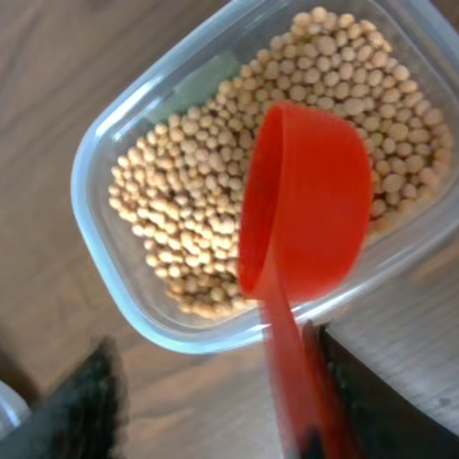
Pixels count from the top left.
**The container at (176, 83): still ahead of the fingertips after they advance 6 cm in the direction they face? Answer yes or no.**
yes

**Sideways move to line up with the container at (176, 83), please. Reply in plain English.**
Around 1.1 cm left.

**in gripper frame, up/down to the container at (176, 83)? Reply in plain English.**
Estimate: 5.3 cm up.

